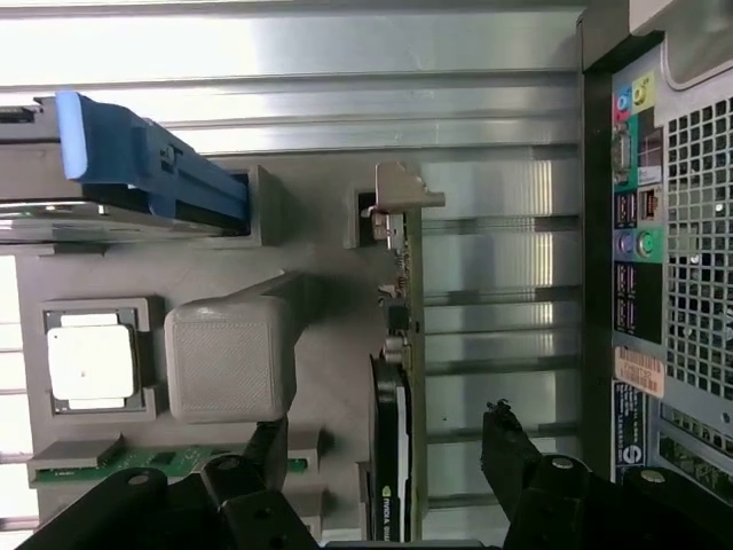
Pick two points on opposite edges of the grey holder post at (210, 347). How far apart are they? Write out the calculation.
True span ≈ 3.0 cm
Edges: (166, 349), (293, 346)
Span in pixels = √((293 − 166)² + (349 − 346)²) = 127 px
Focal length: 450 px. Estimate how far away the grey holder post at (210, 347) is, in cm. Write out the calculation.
Depth = focal length × true span ÷ span in pixels = 450 × 3.0 ÷ 127 = 10.6 cm
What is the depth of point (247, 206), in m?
0.203
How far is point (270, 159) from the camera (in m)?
0.242
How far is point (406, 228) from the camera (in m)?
0.164
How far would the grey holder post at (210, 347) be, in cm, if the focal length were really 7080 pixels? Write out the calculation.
Depth = focal length × true span ÷ span in pixels = 7080 × 3.0 ÷ 127 = 167.2 cm
